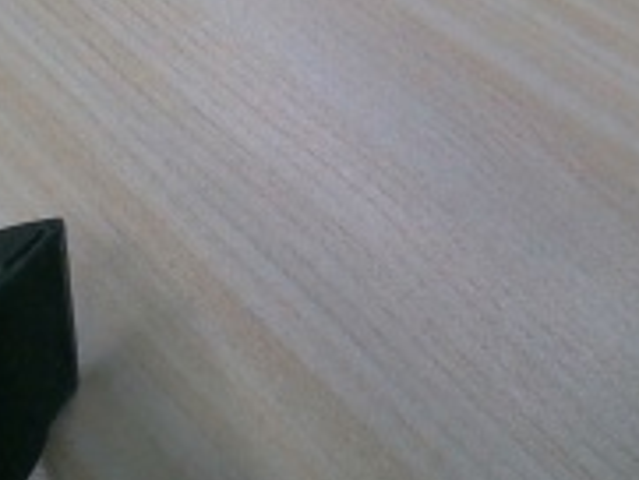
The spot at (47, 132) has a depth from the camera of 11.6cm.
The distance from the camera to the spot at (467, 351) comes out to 10.0cm.
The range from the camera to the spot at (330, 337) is 10.2cm.
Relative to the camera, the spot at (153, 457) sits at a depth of 9.7cm.
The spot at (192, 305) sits 10.4cm from the camera.
